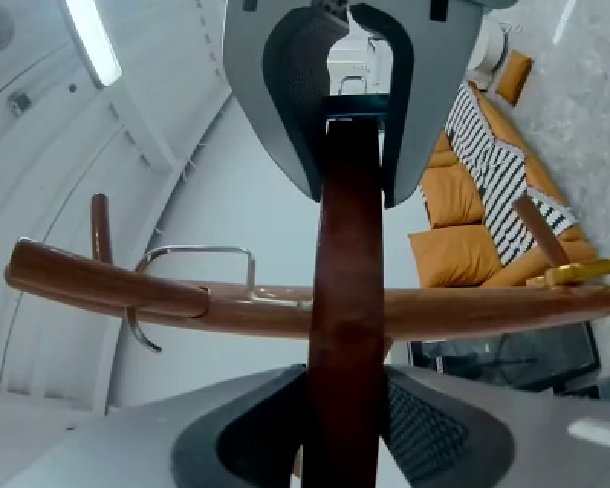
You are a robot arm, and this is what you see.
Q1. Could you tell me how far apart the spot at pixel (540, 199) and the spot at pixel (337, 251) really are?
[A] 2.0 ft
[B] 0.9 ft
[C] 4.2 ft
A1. [C] 4.2 ft

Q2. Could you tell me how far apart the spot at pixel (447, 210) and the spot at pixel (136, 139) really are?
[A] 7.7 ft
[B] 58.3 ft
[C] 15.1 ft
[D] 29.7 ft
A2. [A] 7.7 ft

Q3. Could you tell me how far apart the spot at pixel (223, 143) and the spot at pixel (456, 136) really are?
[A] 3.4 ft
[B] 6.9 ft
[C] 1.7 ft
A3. [B] 6.9 ft

